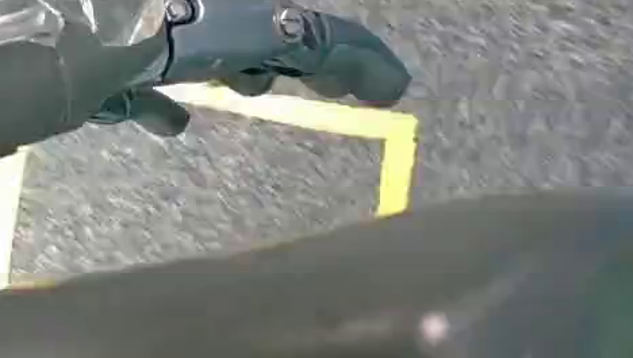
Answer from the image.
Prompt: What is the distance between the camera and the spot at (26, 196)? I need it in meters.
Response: 0.398 metres

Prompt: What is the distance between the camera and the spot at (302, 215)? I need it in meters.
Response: 0.378 metres

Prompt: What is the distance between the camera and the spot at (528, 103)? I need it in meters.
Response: 0.362 metres

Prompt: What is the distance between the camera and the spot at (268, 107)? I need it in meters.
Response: 0.380 metres

